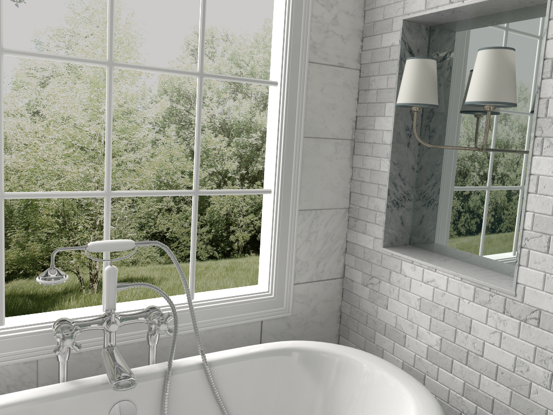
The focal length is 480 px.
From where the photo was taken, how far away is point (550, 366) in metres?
1.66

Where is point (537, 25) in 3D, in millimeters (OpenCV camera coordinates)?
(1019, -634, 1871)

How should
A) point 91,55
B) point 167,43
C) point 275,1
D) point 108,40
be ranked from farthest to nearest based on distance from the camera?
point 167,43
point 91,55
point 275,1
point 108,40

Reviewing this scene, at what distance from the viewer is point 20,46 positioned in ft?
20.0

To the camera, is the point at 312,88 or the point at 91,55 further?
the point at 91,55

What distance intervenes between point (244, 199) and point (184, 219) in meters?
1.08

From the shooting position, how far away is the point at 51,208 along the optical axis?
652 cm

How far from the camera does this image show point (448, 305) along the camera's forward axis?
202 cm

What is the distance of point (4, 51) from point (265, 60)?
21.1 feet

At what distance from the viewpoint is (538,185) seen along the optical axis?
1692 mm

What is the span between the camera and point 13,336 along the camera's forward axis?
5.94 feet

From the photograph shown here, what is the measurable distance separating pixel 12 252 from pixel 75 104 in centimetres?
214

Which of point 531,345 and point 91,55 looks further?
point 91,55

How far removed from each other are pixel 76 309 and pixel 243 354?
2.39 ft

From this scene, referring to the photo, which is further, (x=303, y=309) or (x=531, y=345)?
(x=303, y=309)

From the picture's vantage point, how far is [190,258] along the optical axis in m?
2.18

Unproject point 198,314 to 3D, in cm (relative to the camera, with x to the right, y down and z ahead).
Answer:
(-36, 59, 220)

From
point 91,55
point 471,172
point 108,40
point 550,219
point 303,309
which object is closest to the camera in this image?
point 550,219

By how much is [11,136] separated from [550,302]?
6.37 m

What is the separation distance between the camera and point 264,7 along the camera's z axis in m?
7.76

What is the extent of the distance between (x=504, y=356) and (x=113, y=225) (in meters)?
6.11

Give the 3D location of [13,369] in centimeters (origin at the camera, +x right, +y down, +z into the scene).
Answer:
(-100, 70, 183)

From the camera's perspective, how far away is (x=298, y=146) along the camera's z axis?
2354 mm
